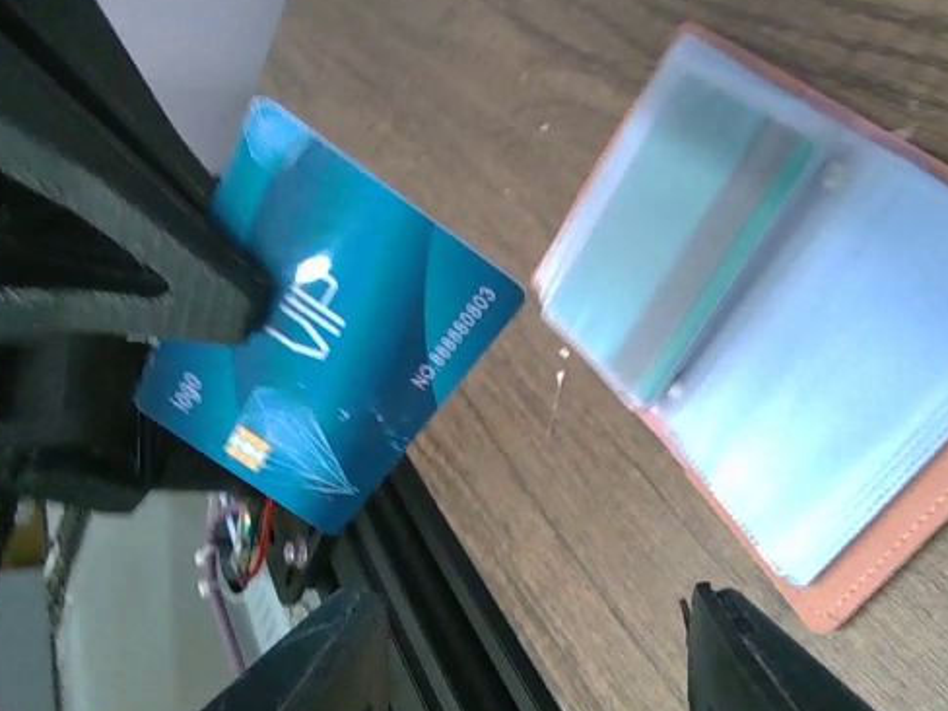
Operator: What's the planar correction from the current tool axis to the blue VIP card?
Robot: Left: 2.6 cm; up: 2.3 cm.
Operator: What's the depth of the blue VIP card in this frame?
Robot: 13.3 cm.
